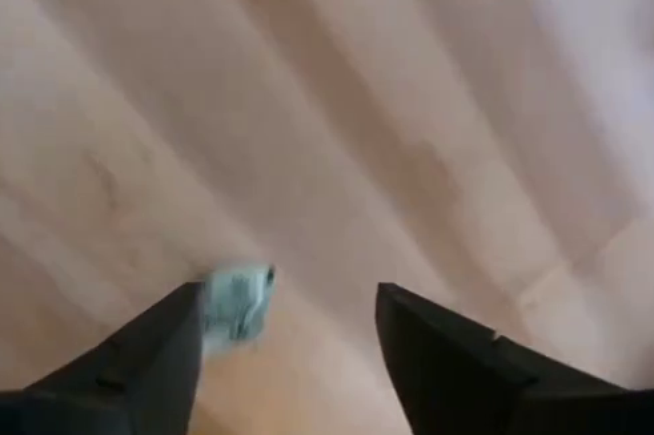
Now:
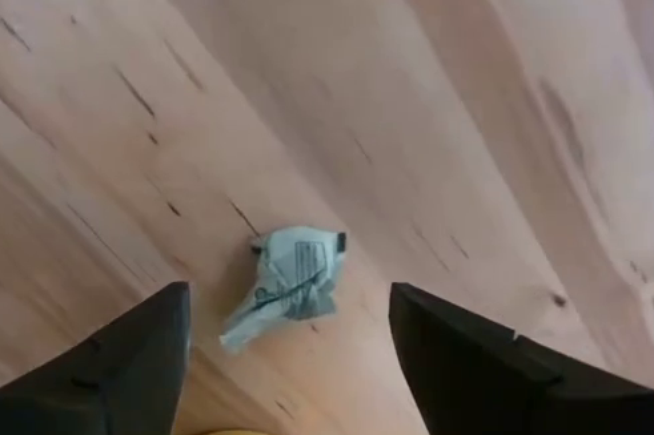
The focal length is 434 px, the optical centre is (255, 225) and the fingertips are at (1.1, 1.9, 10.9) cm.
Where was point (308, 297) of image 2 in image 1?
[243, 323]
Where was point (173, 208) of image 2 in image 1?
[131, 255]
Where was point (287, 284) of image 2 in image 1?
[226, 311]
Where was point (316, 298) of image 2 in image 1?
[250, 323]
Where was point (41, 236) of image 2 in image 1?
[22, 283]
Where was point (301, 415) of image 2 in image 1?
[252, 424]
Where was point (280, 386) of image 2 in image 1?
[230, 400]
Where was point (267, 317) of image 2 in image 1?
[211, 340]
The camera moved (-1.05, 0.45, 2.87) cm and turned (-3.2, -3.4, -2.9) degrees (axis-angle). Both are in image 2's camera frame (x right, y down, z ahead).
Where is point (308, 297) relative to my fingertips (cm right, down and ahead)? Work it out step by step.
Match in image 1: (243, 323)
Lens distortion: small
Corrected for the turn = (243, 323) rotated by (3.2, 3.4, 2.9) degrees = (264, 298)
Disparity in x = 264 - 308 = -44 px
Pixels from centre = 264 - 255 = 9 px
Depth = (focal length · move right - pixels from centre · move ahead) / disparity = (434 · (-1.05) - 9 · 2.87) / (-44) = (-455.7 - 25.83) / (-44) = -481.53 / (-44) = 10.9 cm
Right of the camera = (x - centre x) · depth / focal length = (308 - 255) · 10.9 / 434 = 1.3 cm
Down from the camera = (y - centre y) · depth / focal length = (297 - 225) · 10.9 / 434 = 1.8 cm
Offset = (right, down, depth) - fingertips = (1.3, 1.8, 10.9) - (1.1, 1.9, 10.9) = (0.2, -0.1, 0.0) cm
Between the fingers? yes
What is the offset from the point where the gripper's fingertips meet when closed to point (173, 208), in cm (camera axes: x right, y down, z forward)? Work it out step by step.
Match in image 1: (131, 255)
Lens distortion: small
Corrected for the turn = (131, 255) rotated by (3.2, 3.4, 2.9) degrees = (158, 225)
Disparity in y = 225 - 208 = 17 px
Pixels from centre = 225 - 225 = 0 px
Depth = (focal length · move down - pixels from centre · move ahead) / disparity = (434 · 0.45 - 0 · 2.87) / 17 = (195.3 - 0) / 17 = 195.3 / 17 = 11.5 cm
Right of the camera = (x - centre x) · depth / focal length = (173 - 255) · 11.5 / 434 = -2.2 cm
Down from the camera = (y - centre y) · depth / focal length = (208 - 225) · 11.5 / 434 = -0.5 cm
Offset = (right, down, depth) - fingertips = (-2.2, -0.5, 11.5) - (1.1, 1.9, 10.9) = (-3.3, -2.4, 0.6) cm
Between the fingers? no
